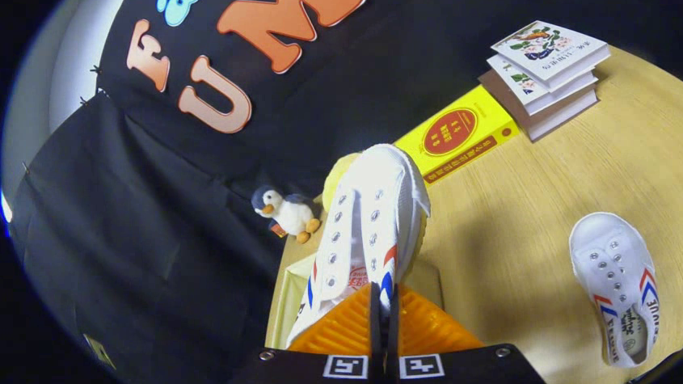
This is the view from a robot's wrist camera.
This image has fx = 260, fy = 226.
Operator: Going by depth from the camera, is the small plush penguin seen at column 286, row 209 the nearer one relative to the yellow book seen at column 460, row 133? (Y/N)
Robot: N
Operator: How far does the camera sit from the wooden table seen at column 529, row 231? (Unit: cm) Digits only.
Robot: 29.1
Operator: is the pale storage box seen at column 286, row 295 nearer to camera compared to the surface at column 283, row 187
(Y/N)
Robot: Y
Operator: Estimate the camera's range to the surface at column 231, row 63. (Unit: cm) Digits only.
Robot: 68.2
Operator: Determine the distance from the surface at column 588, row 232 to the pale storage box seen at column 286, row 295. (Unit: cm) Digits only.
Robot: 43.4
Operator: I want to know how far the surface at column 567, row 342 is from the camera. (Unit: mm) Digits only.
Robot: 158
